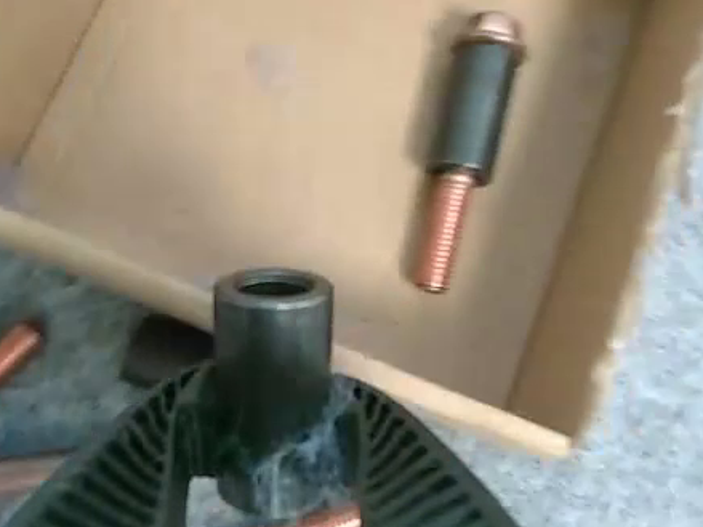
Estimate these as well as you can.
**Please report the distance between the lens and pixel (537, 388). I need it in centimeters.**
17 cm

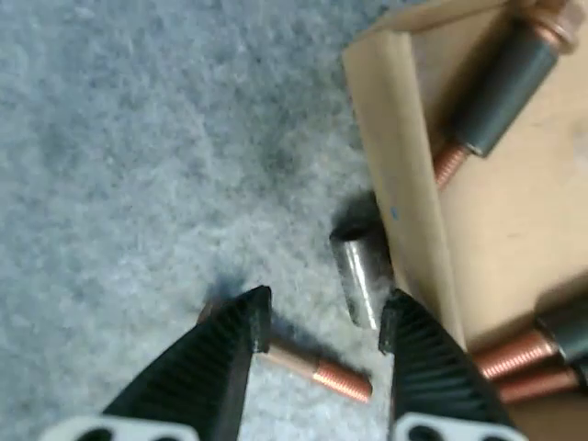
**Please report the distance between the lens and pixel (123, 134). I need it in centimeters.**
14 cm

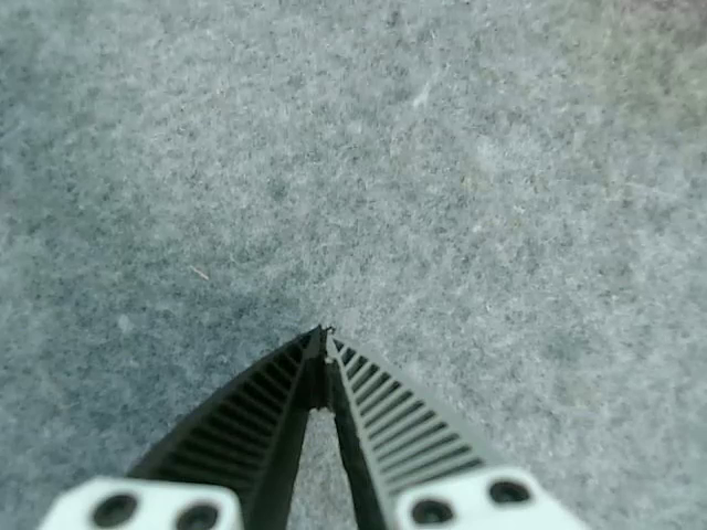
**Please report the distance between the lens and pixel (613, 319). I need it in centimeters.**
14 cm

